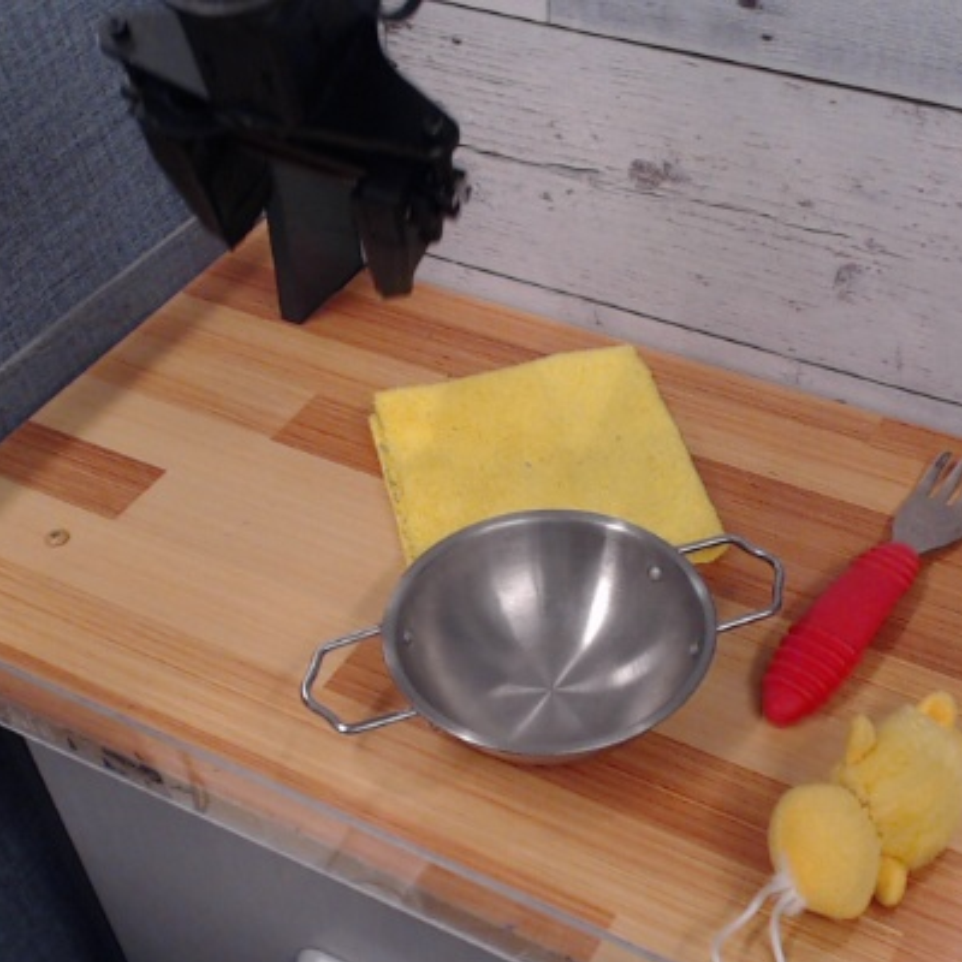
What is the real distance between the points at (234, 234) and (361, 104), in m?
0.083
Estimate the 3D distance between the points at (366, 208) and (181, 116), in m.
0.062
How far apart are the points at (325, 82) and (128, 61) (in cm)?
5.6
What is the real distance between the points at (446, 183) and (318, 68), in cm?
4.3
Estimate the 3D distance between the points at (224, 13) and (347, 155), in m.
0.054
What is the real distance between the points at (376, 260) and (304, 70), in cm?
5.9
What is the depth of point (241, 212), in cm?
43.9
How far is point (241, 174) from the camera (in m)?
0.432
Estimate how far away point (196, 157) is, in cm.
40.8
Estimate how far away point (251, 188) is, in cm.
44.0
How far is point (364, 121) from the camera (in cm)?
37.2
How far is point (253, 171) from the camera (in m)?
0.438
